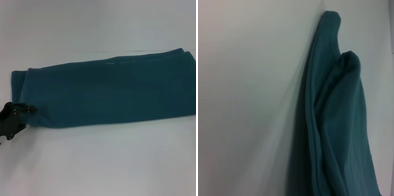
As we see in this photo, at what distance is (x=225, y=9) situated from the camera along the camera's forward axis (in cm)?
12.4

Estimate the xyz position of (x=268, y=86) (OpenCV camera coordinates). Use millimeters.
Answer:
(-18, -8, 160)

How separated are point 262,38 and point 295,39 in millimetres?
48

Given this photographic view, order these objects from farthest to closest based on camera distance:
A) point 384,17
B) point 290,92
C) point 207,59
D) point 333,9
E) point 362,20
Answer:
point 384,17, point 362,20, point 333,9, point 290,92, point 207,59

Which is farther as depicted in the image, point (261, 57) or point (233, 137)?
point (261, 57)

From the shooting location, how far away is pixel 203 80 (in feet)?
0.362

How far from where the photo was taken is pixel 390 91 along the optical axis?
92.3cm

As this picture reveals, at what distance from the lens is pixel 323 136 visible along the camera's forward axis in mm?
215

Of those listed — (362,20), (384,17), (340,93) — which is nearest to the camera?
(340,93)

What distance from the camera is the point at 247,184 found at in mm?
140

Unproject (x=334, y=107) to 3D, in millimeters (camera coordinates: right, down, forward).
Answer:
(37, 9, 236)

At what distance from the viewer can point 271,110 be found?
163 mm

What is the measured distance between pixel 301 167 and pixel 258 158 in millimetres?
66

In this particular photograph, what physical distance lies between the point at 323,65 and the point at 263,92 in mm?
107

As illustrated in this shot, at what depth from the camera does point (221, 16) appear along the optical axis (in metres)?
0.121

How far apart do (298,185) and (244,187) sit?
7.3 cm

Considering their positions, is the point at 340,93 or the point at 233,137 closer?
the point at 233,137

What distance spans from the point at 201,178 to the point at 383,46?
708 millimetres

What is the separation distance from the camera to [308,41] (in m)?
0.222

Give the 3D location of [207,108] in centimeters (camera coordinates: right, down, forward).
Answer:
(-4.0, 0.5, 11.3)

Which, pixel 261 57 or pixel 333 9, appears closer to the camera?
pixel 261 57

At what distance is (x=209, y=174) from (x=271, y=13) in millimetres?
107

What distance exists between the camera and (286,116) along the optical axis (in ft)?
0.595
